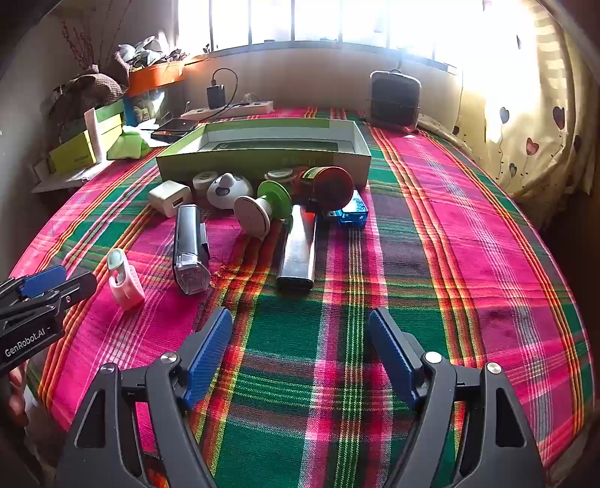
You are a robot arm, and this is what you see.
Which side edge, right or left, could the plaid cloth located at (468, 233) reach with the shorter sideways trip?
right

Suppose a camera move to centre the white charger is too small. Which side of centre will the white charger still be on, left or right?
left

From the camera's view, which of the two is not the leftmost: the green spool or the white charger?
the green spool

